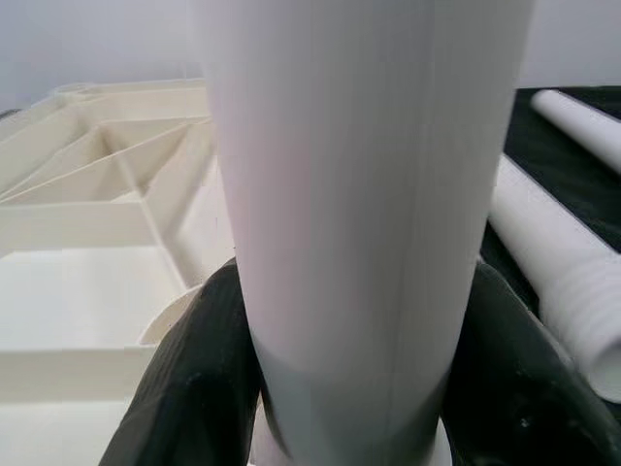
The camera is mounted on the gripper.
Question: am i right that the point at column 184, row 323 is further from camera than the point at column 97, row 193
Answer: Nope.

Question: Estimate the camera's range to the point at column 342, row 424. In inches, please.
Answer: Approximately 2.3 inches.

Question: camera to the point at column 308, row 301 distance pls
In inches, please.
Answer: The camera is 2.0 inches from the point at column 308, row 301.

